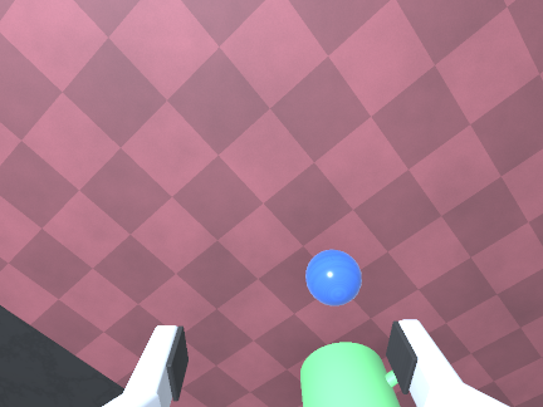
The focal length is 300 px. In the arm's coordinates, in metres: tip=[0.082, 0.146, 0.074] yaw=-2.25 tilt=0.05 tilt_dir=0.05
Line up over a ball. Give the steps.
Ball: at (333, 278)
Going straight down, the gripper lands at: (281, 222)
Gap right in the image ~ 0.034 m
Gap up in the image ~ -0.024 m
Image right, in the arm's axes = (cos(yaw), sin(yaw)) = (cos(-2.25), sin(-2.25)) = (-0.628, -0.778)
Image up, in the arm's axes = (-sin(yaw), cos(yaw)) = (0.778, -0.628)
Move = gap right * image right + gap up * image up = 0.034 * (-0.628, -0.778) + (-0.024) * (0.778, -0.628) = (-0.040, -0.011) m
Target = tip + move = (0.082, 0.146) + (-0.040, -0.011) = (0.042, 0.135) m
Distance to move = sqrt((-0.040)**2 + (-0.011)**2) = 0.041 m
Lined up before moving (within 0.02 m)? 0.041 >= 0.02, so no
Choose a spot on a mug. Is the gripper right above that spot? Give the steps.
Mug: at (352, 401)
Going straight down, the gripper lands at: (281, 222)
Gap right in the image ~ 0.052 m
Gap up in the image ~ -0.119 m
Image right, in the arm's axes = (cos(yaw), sin(yaw)) = (cos(-2.25), sin(-2.25)) = (-0.628, -0.778)
Image up, in the arm's axes = (-sin(yaw), cos(yaw)) = (0.778, -0.628)
Move = gap right * image right + gap up * image up = 0.052 * (-0.628, -0.778) + (-0.119) * (0.778, -0.628) = (-0.125, 0.034) m
Target = tip + move = (0.082, 0.146) + (-0.125, 0.034) = (-0.043, 0.180) m
Distance to move = sqrt((-0.125)**2 + 0.034**2) = 0.130 m
Lined up (within 0.02 m)? 0.130 >= 0.02, so no
